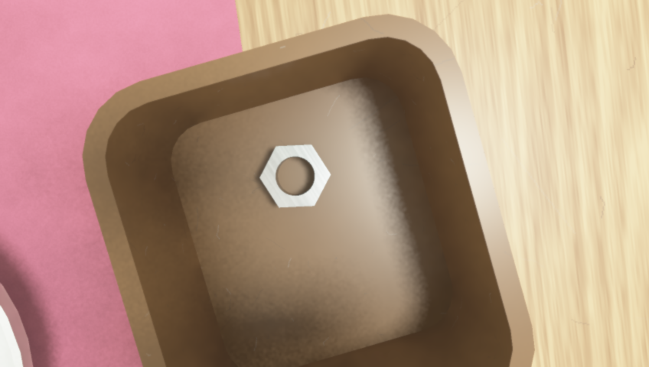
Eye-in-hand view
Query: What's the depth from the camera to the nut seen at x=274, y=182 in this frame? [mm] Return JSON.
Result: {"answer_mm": 206}
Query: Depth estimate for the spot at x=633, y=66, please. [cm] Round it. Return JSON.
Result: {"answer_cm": 22}
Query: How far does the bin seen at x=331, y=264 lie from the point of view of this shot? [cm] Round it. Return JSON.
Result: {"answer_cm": 22}
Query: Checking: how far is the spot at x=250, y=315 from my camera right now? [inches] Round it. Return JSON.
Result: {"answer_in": 9}
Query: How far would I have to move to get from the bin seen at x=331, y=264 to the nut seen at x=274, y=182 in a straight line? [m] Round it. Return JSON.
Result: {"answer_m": 0.05}
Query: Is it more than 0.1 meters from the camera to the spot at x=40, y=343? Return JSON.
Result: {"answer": true}
